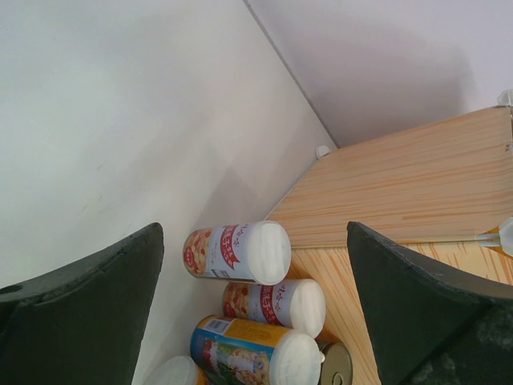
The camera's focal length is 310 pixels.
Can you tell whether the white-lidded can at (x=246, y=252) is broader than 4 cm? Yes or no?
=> yes
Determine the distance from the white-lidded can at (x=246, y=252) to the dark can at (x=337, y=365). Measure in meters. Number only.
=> 0.219
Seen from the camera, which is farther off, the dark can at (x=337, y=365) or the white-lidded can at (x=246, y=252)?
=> dark can
